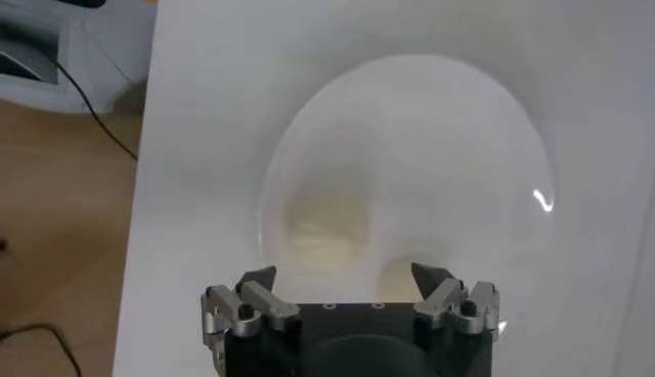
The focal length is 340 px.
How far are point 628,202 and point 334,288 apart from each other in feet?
1.250

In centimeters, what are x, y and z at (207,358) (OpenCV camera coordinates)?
(-11.7, 15.5, 31.9)

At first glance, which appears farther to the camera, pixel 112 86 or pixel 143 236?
pixel 112 86

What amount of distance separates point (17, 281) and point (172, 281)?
975 mm

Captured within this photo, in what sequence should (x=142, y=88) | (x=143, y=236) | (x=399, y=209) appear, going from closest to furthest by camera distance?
(x=143, y=236)
(x=399, y=209)
(x=142, y=88)

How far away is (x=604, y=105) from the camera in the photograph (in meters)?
0.388

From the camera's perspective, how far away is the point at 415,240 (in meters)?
0.351

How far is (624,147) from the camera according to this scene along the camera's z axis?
400 mm

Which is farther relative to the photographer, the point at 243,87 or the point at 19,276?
the point at 19,276

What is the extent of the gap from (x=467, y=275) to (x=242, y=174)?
10.23 inches

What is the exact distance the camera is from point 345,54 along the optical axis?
0.320m

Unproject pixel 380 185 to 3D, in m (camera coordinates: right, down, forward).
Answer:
(0.050, -0.009, 0.336)

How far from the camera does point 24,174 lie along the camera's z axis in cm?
90.9

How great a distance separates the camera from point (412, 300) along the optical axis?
0.355 metres

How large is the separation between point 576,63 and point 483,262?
0.814 ft

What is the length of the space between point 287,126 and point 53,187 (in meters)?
0.953

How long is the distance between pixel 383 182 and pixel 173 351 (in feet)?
0.838

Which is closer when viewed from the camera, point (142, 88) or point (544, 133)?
point (544, 133)

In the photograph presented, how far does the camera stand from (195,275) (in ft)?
1.017

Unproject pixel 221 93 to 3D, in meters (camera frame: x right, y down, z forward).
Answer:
(-0.097, -0.090, 0.300)

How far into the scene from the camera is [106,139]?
941 millimetres

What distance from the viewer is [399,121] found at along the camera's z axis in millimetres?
331

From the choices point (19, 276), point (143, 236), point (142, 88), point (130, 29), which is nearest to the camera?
point (143, 236)
